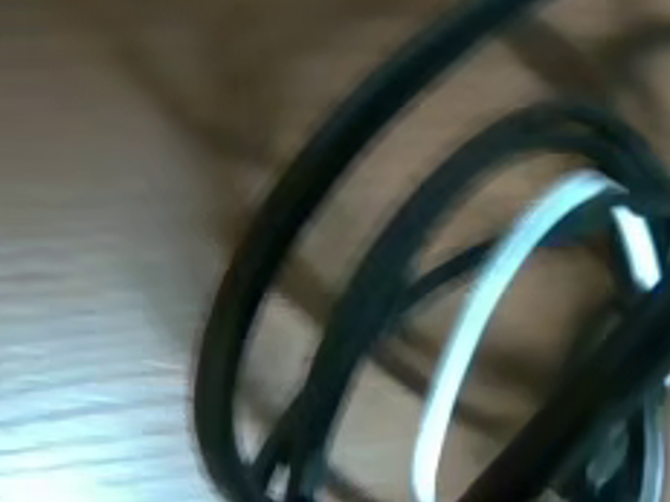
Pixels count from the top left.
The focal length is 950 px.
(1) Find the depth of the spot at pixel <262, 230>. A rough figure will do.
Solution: The camera is 0.18 m from the spot at pixel <262, 230>.
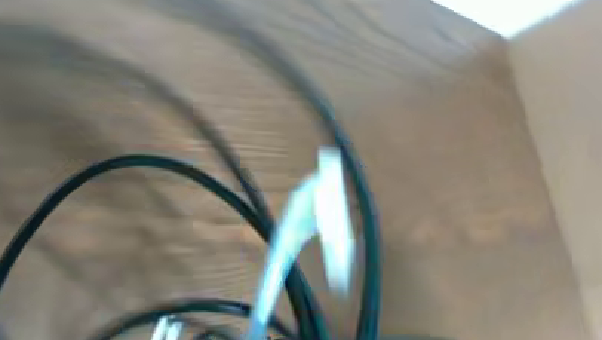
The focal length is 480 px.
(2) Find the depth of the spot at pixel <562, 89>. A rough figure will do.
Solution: The camera is 0.80 m from the spot at pixel <562, 89>.
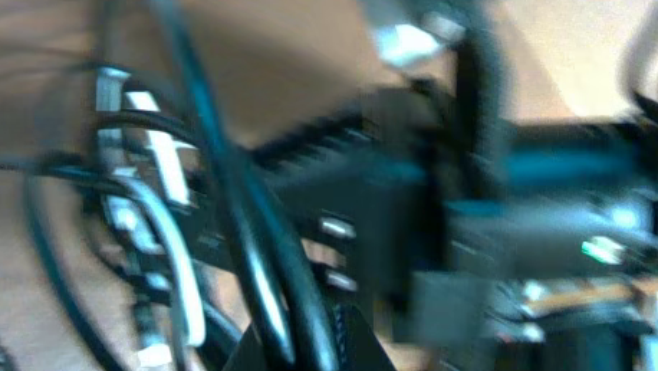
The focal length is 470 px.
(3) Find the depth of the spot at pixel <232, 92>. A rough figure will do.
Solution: The camera is 0.39 m from the spot at pixel <232, 92>.
